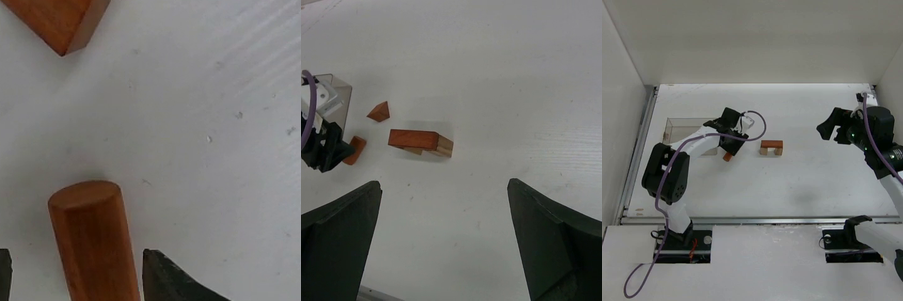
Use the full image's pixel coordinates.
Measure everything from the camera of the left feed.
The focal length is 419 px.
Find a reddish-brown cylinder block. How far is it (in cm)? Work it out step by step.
Position in the image: (95, 256)
Endpoints: (63, 267), (132, 250)
Apparent size = √((132 - 63)² + (267 - 250)²) = 71 px
Actual size ≈ 2.8 cm
Depth = focal length × actual size / apparent size = 419 × 2.8 / 71 = 16.5 cm
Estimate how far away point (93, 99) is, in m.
0.16
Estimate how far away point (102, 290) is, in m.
0.16
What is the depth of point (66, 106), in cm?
16.3
